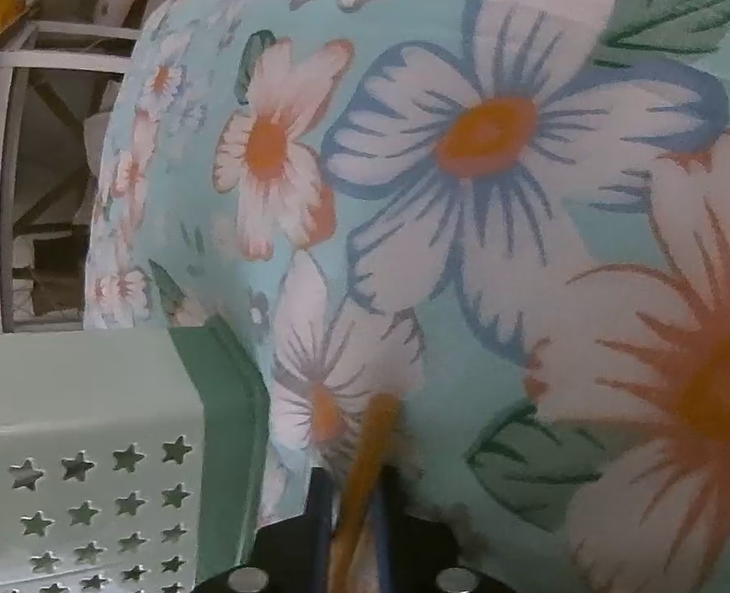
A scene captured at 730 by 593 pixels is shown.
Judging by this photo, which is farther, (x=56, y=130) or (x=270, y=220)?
(x=56, y=130)

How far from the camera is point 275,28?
13.8 cm

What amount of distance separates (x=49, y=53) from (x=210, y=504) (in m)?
0.945

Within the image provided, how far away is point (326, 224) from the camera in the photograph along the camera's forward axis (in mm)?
110

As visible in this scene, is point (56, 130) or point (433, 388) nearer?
point (433, 388)

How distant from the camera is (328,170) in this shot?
108 mm

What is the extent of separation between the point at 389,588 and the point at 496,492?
0.080ft

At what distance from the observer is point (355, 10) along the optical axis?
10.9cm

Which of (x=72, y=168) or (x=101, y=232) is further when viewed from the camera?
(x=72, y=168)

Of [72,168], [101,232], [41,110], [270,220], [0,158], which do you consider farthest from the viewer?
[72,168]

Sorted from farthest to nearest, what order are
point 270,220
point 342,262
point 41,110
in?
point 41,110 → point 270,220 → point 342,262

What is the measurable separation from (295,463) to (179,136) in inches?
5.61

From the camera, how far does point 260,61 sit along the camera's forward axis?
0.140m

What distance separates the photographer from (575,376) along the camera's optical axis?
65mm

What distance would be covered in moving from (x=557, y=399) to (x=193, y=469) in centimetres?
12.3

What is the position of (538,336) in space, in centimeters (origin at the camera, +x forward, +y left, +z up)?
(7.0, -2.6, -0.5)

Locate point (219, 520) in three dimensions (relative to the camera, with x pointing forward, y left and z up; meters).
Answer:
(0.159, 0.053, -0.079)

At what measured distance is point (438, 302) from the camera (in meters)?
0.086

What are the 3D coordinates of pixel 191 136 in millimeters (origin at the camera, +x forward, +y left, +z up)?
(178, 67, 64)

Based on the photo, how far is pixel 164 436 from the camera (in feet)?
0.451

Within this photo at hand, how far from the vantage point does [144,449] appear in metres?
0.134

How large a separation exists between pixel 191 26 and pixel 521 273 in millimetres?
224

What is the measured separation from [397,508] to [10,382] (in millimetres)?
119
